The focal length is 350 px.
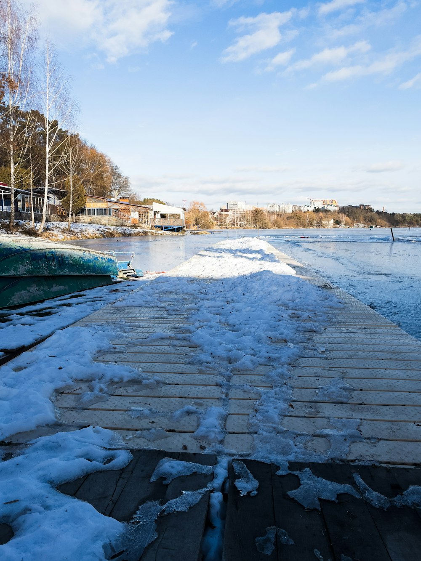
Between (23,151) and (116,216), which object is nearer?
(23,151)

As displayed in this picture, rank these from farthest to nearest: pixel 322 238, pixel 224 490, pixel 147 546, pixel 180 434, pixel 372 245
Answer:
pixel 322 238 → pixel 372 245 → pixel 180 434 → pixel 224 490 → pixel 147 546

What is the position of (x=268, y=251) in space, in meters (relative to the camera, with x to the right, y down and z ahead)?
(2.63, -1.30, 15.91)

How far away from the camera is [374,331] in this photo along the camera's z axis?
4340 millimetres

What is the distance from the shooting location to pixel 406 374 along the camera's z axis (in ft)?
9.75

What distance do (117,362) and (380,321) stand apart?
3.58 m

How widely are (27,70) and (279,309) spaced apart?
23.2 meters

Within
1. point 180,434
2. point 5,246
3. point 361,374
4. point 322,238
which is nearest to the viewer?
point 180,434

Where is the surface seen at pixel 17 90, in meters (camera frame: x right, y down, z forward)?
(-10.93, -10.80, 19.86)

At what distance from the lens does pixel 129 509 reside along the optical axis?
150 centimetres

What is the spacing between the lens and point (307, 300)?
5.70m

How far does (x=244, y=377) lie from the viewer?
9.57 ft

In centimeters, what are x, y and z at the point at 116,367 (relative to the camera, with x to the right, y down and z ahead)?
(-81, 75, 301)

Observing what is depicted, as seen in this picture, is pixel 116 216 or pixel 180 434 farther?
pixel 116 216

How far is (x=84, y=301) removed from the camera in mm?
7035

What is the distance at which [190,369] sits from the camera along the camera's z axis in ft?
10.1

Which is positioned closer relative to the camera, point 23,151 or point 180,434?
point 180,434

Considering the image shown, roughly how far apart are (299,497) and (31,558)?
1.07m

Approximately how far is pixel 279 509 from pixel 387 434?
0.97 m

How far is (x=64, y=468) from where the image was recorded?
68.4 inches

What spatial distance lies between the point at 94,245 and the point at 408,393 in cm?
2575

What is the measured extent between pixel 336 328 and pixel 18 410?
139 inches

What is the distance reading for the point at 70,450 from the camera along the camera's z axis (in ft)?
6.19
